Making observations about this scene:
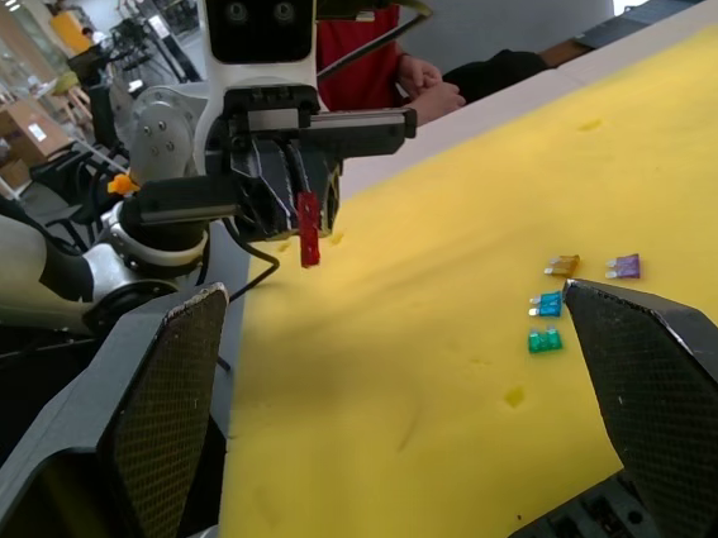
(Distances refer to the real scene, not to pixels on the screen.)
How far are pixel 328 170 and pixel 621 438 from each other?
0.11m

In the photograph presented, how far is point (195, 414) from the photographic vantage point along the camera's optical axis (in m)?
0.08

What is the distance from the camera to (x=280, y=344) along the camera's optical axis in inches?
15.08

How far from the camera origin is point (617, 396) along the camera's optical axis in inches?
3.47

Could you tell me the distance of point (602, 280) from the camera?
0.994 feet

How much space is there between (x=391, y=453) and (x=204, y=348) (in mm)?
208

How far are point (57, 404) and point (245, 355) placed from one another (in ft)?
1.11

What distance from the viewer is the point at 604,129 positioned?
424 mm

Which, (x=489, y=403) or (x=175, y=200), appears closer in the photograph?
(x=175, y=200)

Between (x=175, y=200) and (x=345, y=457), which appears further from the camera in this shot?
(x=345, y=457)

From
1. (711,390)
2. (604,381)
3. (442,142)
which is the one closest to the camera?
(711,390)

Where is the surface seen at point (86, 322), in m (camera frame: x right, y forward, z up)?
(-0.183, 0.333, -0.036)

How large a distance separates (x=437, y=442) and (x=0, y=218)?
28.4 cm

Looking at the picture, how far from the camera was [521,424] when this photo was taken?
0.26m

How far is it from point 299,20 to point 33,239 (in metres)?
0.23

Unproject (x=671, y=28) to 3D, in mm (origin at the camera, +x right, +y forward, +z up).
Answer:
(343, 544, 264)

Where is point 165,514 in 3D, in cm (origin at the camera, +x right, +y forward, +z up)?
(-2.7, 7.1, -3.5)

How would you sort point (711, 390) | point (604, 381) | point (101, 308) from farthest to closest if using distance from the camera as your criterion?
point (101, 308) > point (604, 381) > point (711, 390)

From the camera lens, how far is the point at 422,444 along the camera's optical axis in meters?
0.27

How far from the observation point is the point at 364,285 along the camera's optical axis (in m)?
0.40

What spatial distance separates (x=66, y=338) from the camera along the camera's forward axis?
1.113 ft

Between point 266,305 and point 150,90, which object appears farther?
point 266,305

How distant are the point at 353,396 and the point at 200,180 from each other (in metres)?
0.18
